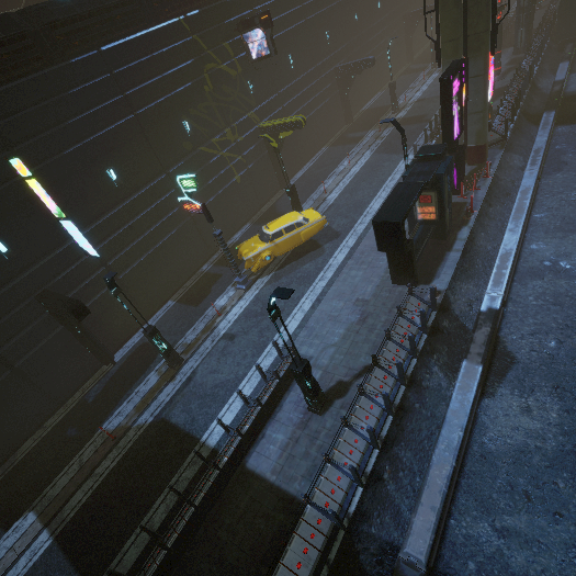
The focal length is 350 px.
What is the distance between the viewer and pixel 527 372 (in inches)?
475

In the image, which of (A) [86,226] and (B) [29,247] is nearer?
(B) [29,247]

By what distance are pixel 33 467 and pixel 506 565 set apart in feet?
56.5

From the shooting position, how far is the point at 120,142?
17.6m

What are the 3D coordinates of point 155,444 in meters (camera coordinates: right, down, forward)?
(-5.16, 6.10, 13.32)

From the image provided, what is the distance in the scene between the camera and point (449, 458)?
10.1 metres

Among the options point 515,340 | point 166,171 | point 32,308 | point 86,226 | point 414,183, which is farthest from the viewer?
point 166,171

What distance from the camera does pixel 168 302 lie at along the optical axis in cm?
2087

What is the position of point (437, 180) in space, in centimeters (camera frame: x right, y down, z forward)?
(635, -456, 1529)

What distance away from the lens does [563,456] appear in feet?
32.6

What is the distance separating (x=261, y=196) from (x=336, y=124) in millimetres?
12877

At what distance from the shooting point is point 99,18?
54.8 ft

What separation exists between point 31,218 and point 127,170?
5236mm

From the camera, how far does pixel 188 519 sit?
1003 centimetres

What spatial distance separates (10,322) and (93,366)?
457cm

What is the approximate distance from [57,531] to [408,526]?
11.8 meters

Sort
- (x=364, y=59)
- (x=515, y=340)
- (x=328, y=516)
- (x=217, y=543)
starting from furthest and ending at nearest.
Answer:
(x=364, y=59)
(x=515, y=340)
(x=217, y=543)
(x=328, y=516)

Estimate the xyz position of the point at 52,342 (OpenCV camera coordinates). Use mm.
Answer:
(-11022, 2582, 16083)

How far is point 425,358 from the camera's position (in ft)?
42.1

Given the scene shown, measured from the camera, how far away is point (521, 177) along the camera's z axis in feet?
67.7

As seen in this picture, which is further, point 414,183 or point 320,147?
point 320,147

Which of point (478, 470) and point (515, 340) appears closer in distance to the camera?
point (478, 470)

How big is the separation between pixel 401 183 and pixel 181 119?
13382 mm
